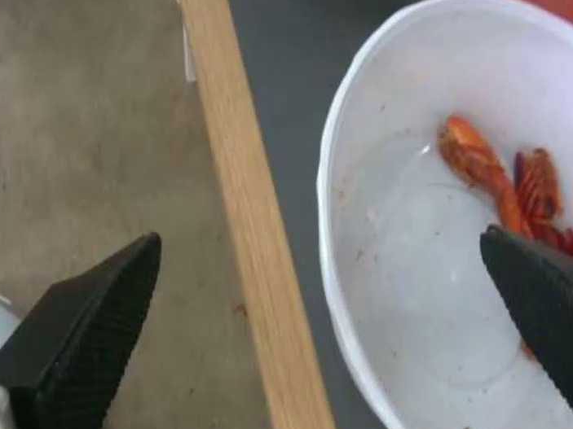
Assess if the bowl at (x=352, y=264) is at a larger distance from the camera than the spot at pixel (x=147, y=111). no
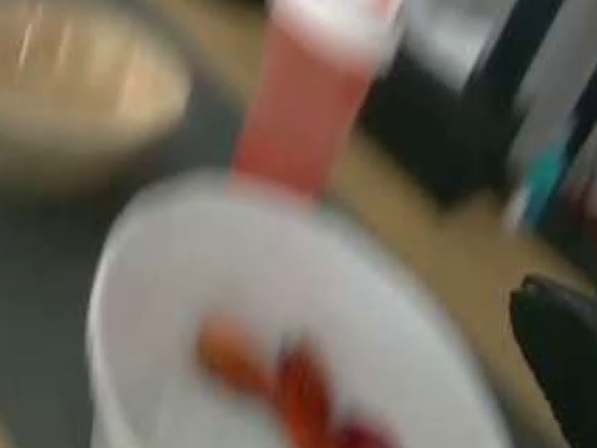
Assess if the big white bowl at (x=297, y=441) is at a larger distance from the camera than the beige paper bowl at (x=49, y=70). no
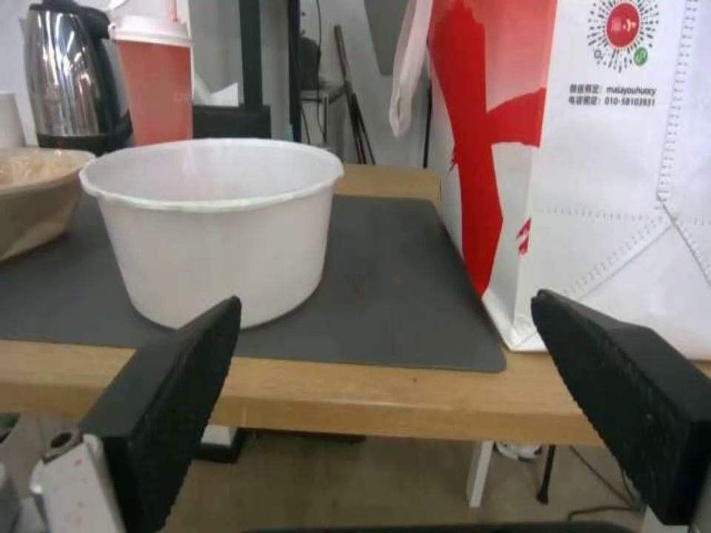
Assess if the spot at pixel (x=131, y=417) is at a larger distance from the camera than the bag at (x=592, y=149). no
